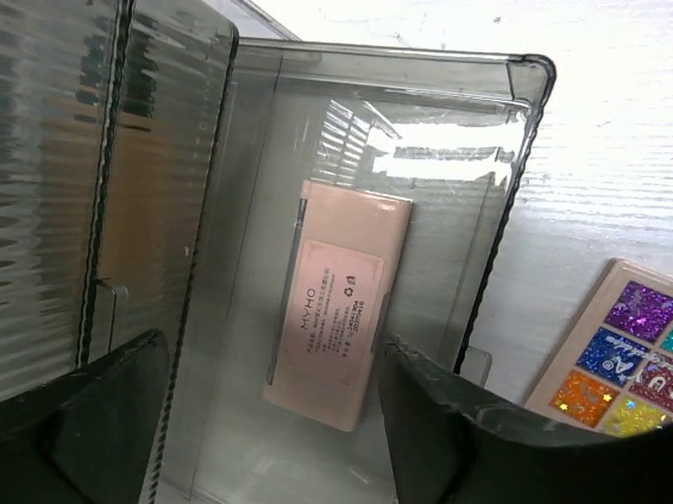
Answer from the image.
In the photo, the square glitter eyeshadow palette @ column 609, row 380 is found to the right of the gripper.
